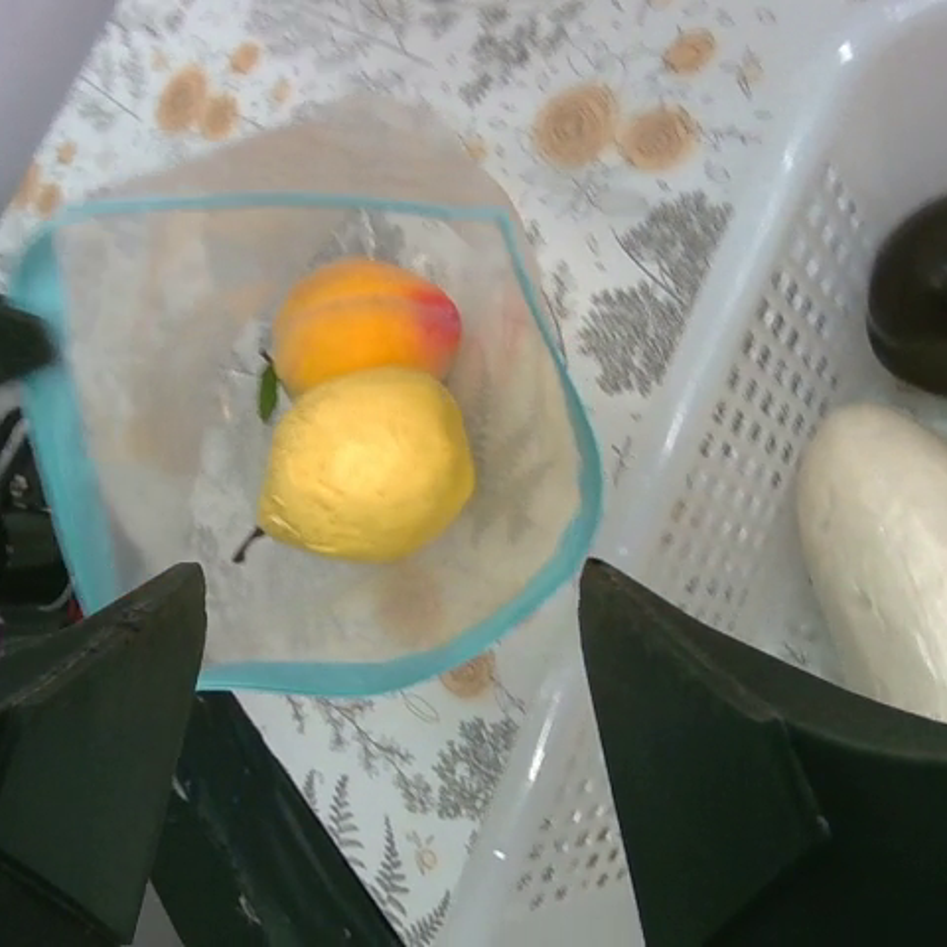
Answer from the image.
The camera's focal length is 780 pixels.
Which horizontal direction does the peach take toward the white basket at 914,103 in this image, right or left? right
In screen terms, is the white basket at 914,103 up or down from the peach? up
Would the fingertips end up short of the peach if the gripper moved forward exactly 20 inches? True or false? false
